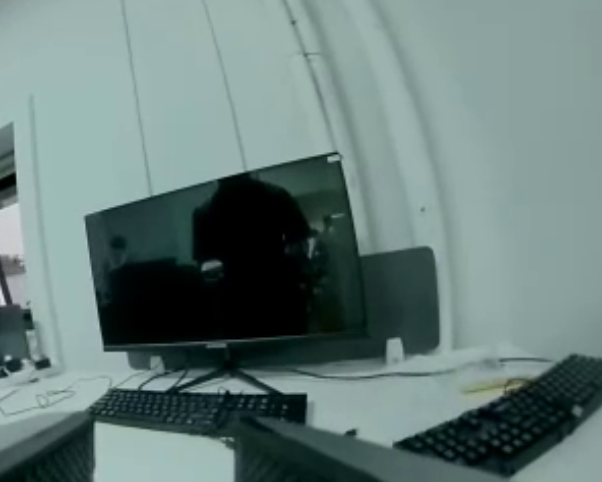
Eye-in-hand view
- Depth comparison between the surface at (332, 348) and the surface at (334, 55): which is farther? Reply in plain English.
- Farther: the surface at (334, 55)
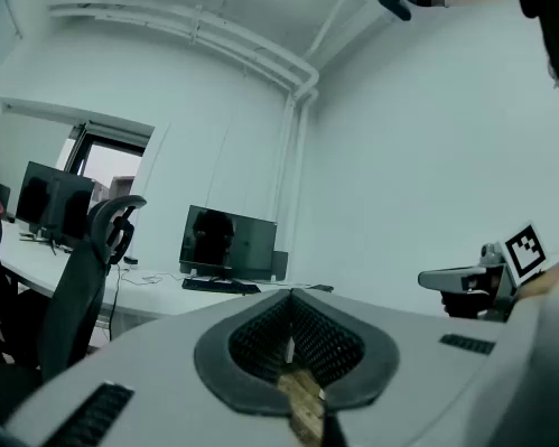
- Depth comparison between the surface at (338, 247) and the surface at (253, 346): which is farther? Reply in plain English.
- Farther: the surface at (338, 247)
